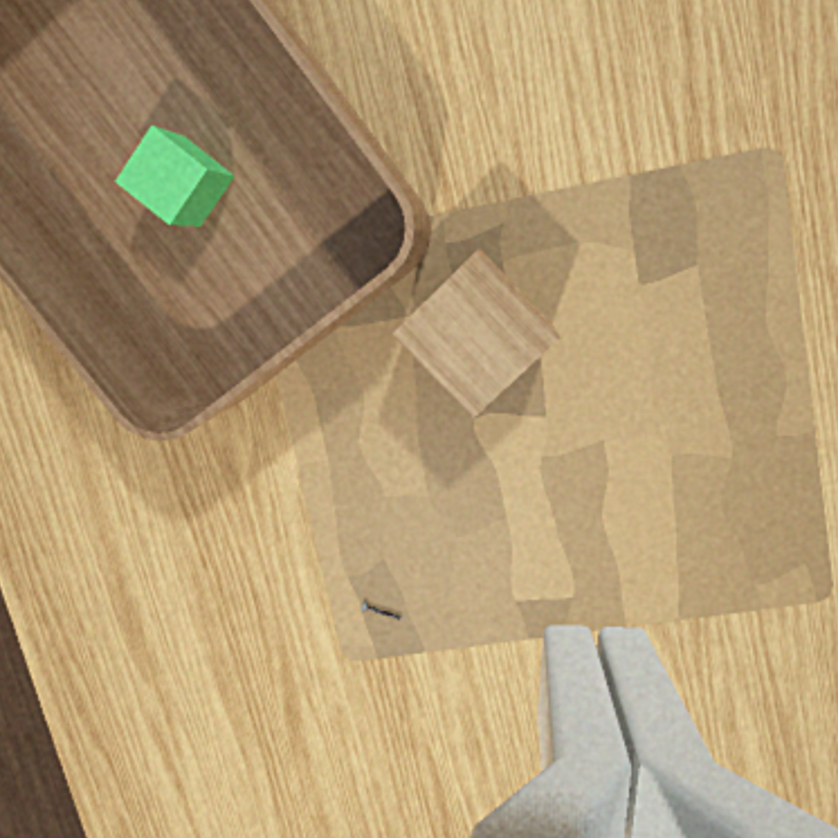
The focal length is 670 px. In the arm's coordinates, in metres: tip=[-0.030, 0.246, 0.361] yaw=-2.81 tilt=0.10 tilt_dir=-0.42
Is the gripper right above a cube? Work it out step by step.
Cube: at (477, 333)
Where the gripper would land: (532, 368)
Offset right in the picture: about -0.031 m
Offset up in the picture: about 0.027 m
Picture right, in the arm's axes = (cos(yaw), sin(yaw)) = (cos(-2.81), sin(-2.81)) = (-0.946, -0.326)
Picture up, in the arm's axes = (-sin(yaw), cos(yaw)) = (0.326, -0.946)
Move = offset right * picture right + offset up * picture up = -0.031 * (-0.946, -0.326) + 0.027 * (0.326, -0.946) = (0.038, -0.015) m
New position = tip + move = (-0.030, 0.246) + (0.038, -0.015) = (0.008, 0.231) m
Distance to move = sqrt(0.038^2 + (-0.015)^2) = 0.041 m
Lined up (within 0.02 m)? 0.041 >= 0.02, so no
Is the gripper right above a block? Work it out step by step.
Block: at (174, 178)
Where the gripper would land: (532, 368)
Offset right in the picture: about -0.197 m
Offset up in the picture: about 0.103 m
Picture right, in the arm's axes = (cos(yaw), sin(yaw)) = (cos(-2.81), sin(-2.81)) = (-0.946, -0.326)
Picture up, in the arm's axes = (-sin(yaw), cos(yaw)) = (0.326, -0.946)
Move = offset right * picture right + offset up * picture up = -0.197 * (-0.946, -0.326) + 0.103 * (0.326, -0.946) = (0.220, -0.033) m
New position = tip + move = (-0.030, 0.246) + (0.220, -0.033) = (0.190, 0.213) m
Distance to move = sqrt(0.220^2 + (-0.033)^2) = 0.222 m
Lined up (within 0.02 m)? 0.222 >= 0.02, so no
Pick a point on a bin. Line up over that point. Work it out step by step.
Bin: at (66, 79)
Where the gripper would land: (532, 368)
Offset right in the picture: about -0.279 m
Offset up in the picture: about 0.161 m
Picture right, in the arm's axes = (cos(yaw), sin(yaw)) = (cos(-2.81), sin(-2.81)) = (-0.946, -0.326)
Picture up, in the arm's axes = (-sin(yaw), cos(yaw)) = (0.326, -0.946)
Move = offset right * picture right + offset up * picture up = -0.279 * (-0.946, -0.326) + 0.161 * (0.326, -0.946) = (0.316, -0.061) m
New position = tip + move = (-0.030, 0.246) + (0.316, -0.061) = (0.286, 0.185) m
Distance to move = sqrt(0.316^2 + (-0.061)^2) = 0.322 m
Lined up before moving (within 0.02 m)? 0.322 >= 0.02, so no
